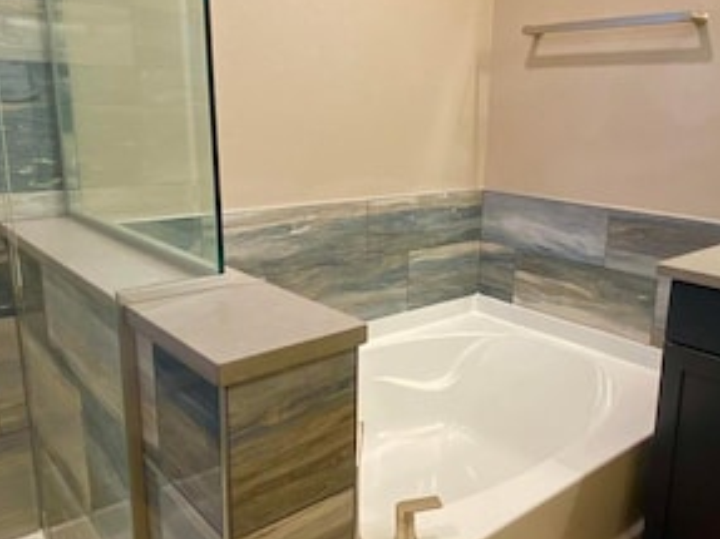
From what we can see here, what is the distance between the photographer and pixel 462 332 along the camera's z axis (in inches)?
97.8

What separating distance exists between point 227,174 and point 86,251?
27.1 inches

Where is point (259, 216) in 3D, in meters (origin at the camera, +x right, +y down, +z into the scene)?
(-0.30, -0.16, 2.07)

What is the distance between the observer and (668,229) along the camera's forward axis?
6.73ft

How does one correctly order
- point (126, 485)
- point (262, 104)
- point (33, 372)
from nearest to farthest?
1. point (126, 485)
2. point (33, 372)
3. point (262, 104)

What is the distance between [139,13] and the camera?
1.31 m

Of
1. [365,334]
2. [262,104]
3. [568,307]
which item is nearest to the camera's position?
[365,334]

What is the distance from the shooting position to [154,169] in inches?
51.7

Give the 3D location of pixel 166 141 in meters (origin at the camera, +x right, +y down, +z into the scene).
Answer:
(-0.35, -0.24, 1.27)

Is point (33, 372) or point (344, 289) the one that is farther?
point (344, 289)

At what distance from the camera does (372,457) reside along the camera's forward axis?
221 cm

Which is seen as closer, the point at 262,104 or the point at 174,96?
the point at 174,96

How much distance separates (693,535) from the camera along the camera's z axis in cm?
158

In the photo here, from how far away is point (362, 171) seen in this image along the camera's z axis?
227 cm

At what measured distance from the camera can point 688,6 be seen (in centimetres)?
193

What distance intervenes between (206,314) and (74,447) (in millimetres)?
702

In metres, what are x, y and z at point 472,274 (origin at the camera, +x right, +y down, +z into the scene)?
(0.48, 0.02, 2.68)

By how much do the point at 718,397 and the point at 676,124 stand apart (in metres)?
0.94

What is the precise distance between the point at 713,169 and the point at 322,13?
4.30ft

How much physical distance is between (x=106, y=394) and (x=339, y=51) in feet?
4.53

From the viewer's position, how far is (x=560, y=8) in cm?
227

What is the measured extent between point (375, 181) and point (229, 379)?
5.25ft
